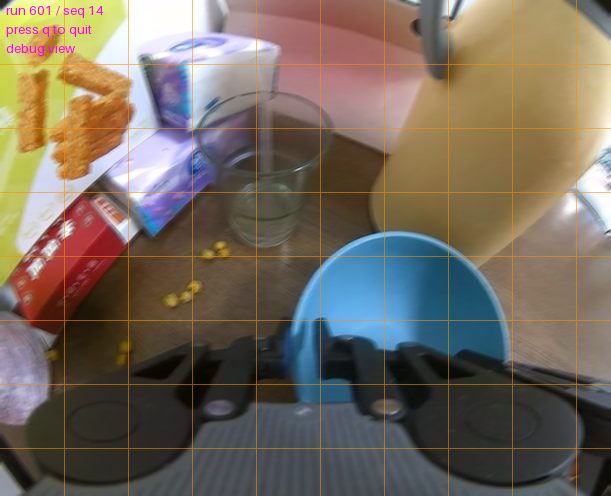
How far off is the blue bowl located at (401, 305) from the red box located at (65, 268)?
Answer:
Just about 10.1 in.
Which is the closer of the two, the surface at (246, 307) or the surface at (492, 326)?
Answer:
The surface at (492, 326) is nearer.
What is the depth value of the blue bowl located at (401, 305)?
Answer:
The depth is 8.2 in.
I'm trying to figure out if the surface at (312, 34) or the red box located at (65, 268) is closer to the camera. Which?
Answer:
The red box located at (65, 268) is nearer the lens.
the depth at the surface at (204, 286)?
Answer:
Somewhere near 8.9 in.
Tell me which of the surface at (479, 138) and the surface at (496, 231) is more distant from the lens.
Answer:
I think the surface at (496, 231).
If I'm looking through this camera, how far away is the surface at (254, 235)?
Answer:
8.8 in.
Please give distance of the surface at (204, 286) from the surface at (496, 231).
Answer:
Best guess: 9.2 in.
